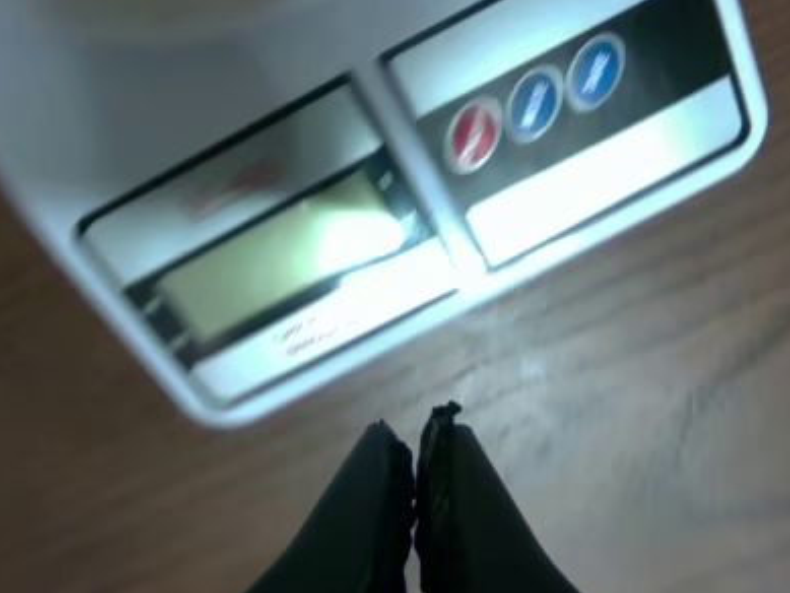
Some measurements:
### Does the blue button located at <594, 76> come after or before the image centre in a left-to-right scan? Answer in JSON.
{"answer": "after"}

### If you kept only the pixel columns with index above width / 2, would the blue button located at <594, 76> still be visible? Answer in JSON.
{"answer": "yes"}

